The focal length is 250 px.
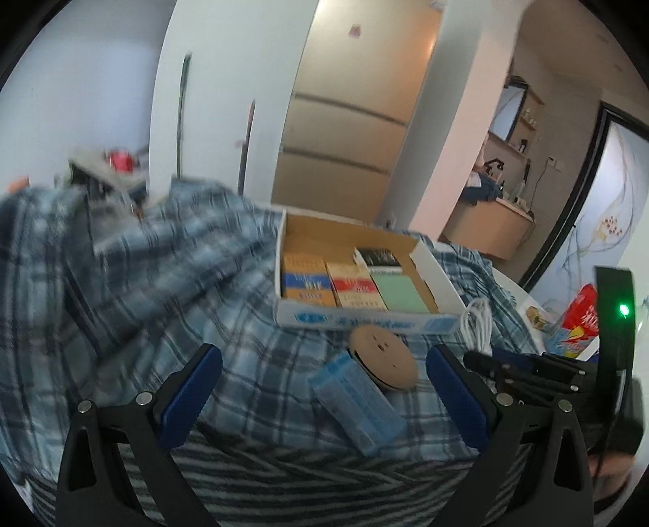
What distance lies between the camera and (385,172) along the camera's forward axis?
105.6 cm

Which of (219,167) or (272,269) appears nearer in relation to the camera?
(272,269)

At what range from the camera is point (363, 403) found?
0.16 meters

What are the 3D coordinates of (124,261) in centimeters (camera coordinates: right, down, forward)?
(-20.4, -1.2, 19.4)

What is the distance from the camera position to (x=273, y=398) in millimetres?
189

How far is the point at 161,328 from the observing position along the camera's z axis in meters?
0.19

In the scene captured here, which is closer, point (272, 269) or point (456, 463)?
point (456, 463)

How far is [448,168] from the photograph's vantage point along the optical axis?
44.44 inches

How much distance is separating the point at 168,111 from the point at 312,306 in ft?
5.47

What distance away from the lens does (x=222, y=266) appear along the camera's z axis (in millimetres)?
266

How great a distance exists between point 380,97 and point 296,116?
0.36 meters

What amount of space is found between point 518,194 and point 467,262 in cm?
183.0

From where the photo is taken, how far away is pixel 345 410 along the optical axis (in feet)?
0.54

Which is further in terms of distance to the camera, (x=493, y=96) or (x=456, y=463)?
(x=493, y=96)

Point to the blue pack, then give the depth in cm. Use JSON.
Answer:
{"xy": [357, 401], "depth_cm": 16.5}

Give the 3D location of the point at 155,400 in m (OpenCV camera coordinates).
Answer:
(-0.056, 0.042, 0.061)

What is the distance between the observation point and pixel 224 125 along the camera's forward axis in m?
1.25

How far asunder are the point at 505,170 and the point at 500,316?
1921 mm
